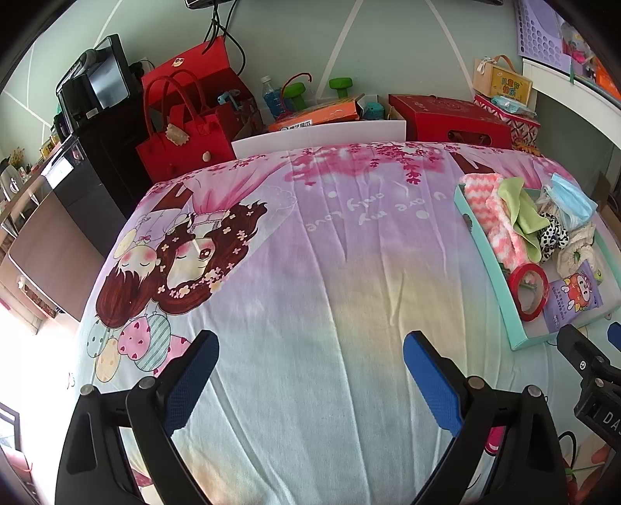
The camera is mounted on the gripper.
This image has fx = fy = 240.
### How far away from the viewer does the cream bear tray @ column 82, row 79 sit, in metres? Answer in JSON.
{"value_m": null}

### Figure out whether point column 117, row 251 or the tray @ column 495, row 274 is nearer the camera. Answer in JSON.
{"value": "tray @ column 495, row 274"}

